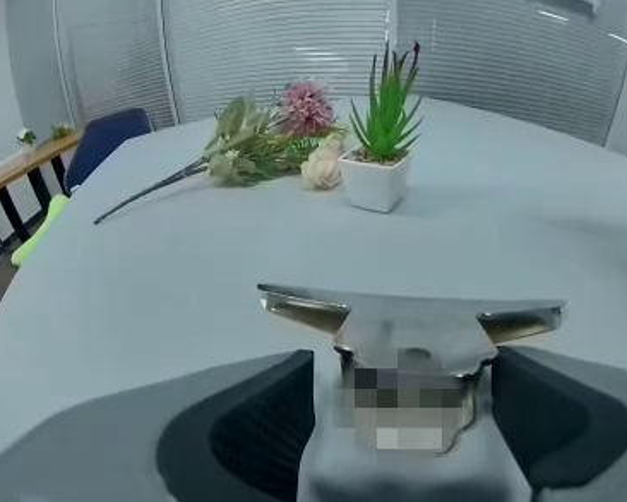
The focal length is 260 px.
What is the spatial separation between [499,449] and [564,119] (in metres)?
1.346

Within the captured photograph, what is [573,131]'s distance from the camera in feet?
2.284

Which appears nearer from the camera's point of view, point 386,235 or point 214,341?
point 214,341

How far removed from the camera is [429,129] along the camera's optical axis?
0.439m

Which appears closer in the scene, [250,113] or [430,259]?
[430,259]

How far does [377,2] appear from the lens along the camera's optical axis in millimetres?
711

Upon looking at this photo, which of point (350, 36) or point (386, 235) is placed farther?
point (350, 36)

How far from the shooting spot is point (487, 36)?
0.641 m

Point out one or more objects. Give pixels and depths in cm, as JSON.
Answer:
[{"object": "small potted plant", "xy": [377, 144], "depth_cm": 20.1}, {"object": "flower sprig", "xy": [254, 144], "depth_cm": 30.3}]

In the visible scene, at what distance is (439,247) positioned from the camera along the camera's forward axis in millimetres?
177

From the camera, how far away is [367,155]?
0.214 meters

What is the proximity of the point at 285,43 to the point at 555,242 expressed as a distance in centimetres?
119.3

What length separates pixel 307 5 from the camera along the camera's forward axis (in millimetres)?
798

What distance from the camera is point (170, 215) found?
28.1cm

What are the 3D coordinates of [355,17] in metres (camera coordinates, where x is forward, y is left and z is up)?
(0.776, -0.092, 0.889)

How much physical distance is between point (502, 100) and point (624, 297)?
109.3 cm

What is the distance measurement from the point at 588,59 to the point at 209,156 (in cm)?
139.6

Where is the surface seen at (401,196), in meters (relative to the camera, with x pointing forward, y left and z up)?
(0.242, -0.085, 0.055)
